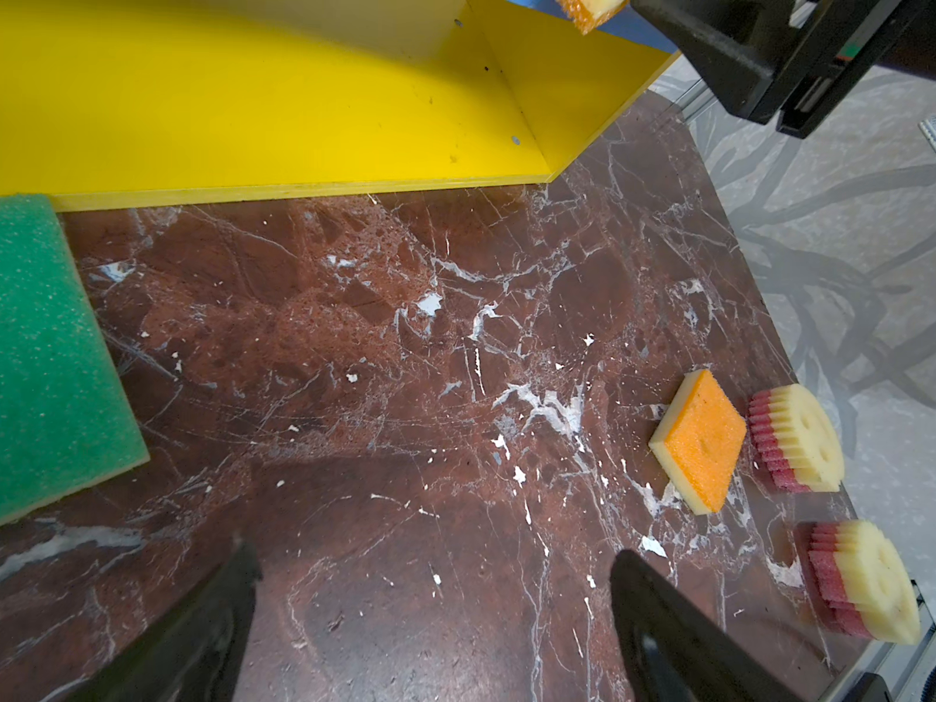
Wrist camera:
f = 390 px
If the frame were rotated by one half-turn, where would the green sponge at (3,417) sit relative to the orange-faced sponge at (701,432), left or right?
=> right
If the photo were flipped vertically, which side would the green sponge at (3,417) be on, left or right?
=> left
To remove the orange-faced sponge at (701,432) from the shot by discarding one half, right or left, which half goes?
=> right
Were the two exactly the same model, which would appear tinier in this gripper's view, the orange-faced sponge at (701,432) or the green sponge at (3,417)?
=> the orange-faced sponge
